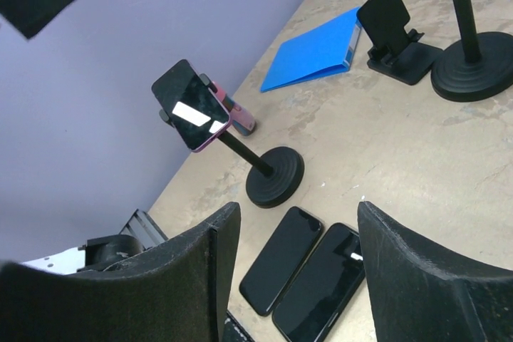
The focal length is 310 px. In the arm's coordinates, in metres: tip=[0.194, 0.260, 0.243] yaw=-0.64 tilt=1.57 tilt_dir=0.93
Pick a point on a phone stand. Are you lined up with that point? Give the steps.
Phone stand: pixel (479, 65)
Spot straight below the gripper: (429, 313)
Offset right in the picture ~ 0.142 m
Offset up in the picture ~ 0.275 m
Picture right, in the arm's axes = (cos(yaw), sin(yaw)) = (cos(-0.64), sin(-0.64)) = (0.802, -0.597)
Picture up, in the arm's axes = (-sin(yaw), cos(yaw)) = (0.597, 0.802)
Move = offset right * picture right + offset up * picture up = 0.142 * (0.802, -0.597) + 0.275 * (0.597, 0.802) = (0.278, 0.136) m
Goal = tip + move = (0.194, 0.260) + (0.278, 0.136) = (0.472, 0.396) m
Distance to move = sqrt(0.278**2 + 0.136**2) = 0.309 m
Lined up (within 0.02 m)? 0.309 >= 0.02, so no
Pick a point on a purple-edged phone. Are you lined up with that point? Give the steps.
Purple-edged phone: pixel (201, 119)
Spot straight below the gripper: (429, 313)
Offset right in the picture ~ -0.189 m
Offset up in the picture ~ 0.230 m
Picture right, in the arm's axes = (cos(yaw), sin(yaw)) = (cos(-0.64), sin(-0.64)) = (0.802, -0.597)
Picture up, in the arm's axes = (-sin(yaw), cos(yaw)) = (0.597, 0.802)
Move = offset right * picture right + offset up * picture up = -0.189 * (0.802, -0.597) + 0.230 * (0.597, 0.802) = (-0.014, 0.297) m
Goal = tip + move = (0.194, 0.260) + (-0.014, 0.297) = (0.180, 0.557) m
Distance to move = sqrt((-0.014)**2 + 0.297**2) = 0.297 m
Lined up (within 0.02 m)? 0.297 >= 0.02, so no
